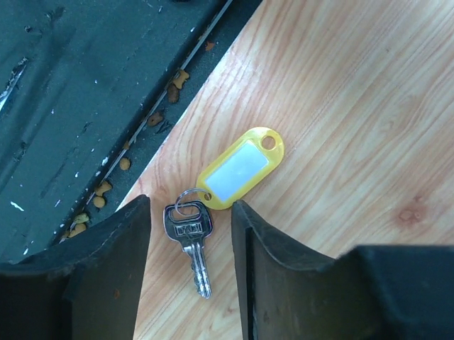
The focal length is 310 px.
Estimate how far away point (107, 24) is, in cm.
14.7
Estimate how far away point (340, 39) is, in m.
0.136
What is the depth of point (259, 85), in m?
0.143
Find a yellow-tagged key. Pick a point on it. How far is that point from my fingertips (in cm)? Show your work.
Where the fingertips would meet: at (189, 205), depth ~ 14.9 cm
Yellow-tagged key: at (252, 157), depth ~ 14.7 cm
Forward = object depth - fingertip depth = 14.7 - 14.9 = -0.2 cm
Right of the fingertips ~ 3.0 cm
Down from the fingertips ~ -2.3 cm
Total distance = sqrt(forward**2 + right**2 + down**2) = sqrt((-0.2)**2 + 3.0**2 + (-2.3)**2) = 3.8 cm
